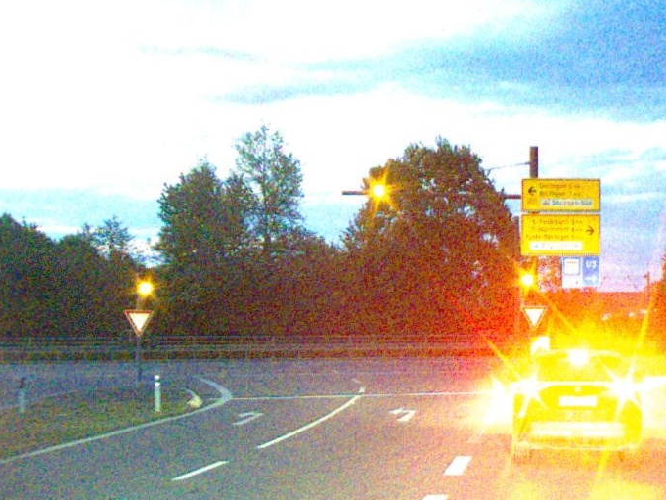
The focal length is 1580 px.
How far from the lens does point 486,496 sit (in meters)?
17.7

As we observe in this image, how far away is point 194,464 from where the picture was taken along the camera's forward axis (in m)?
24.4

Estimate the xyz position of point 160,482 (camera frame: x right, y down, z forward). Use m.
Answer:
(-2.27, 2.96, 21.32)

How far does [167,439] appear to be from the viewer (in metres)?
31.3

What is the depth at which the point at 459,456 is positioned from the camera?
79.7ft

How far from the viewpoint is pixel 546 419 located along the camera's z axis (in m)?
21.2

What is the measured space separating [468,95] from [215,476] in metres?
29.5

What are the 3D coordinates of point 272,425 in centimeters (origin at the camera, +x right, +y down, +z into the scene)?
(-131, 361, 3449)

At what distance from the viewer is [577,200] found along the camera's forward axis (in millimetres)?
49444

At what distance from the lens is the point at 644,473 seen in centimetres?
2142

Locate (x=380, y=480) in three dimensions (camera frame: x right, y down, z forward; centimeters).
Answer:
(61, 285, 2046)

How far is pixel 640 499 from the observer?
688 inches

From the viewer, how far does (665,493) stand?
60.1ft
